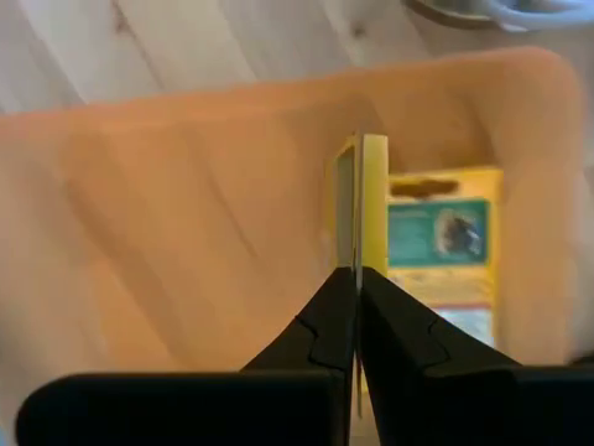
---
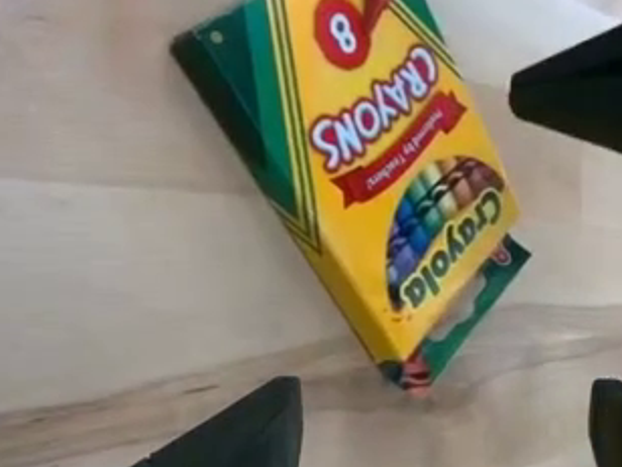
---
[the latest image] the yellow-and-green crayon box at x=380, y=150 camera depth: 17.1 cm
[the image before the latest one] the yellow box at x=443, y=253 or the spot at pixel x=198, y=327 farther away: The spot at pixel x=198, y=327
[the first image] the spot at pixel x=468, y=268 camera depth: 19.4 cm
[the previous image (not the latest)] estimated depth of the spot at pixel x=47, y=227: 24.7 cm
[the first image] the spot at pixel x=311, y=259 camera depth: 22.2 cm
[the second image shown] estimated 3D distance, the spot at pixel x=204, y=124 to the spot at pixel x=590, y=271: 16.8 cm
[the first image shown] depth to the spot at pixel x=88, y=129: 22.6 cm
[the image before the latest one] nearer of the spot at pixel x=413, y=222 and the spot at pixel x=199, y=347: The spot at pixel x=413, y=222
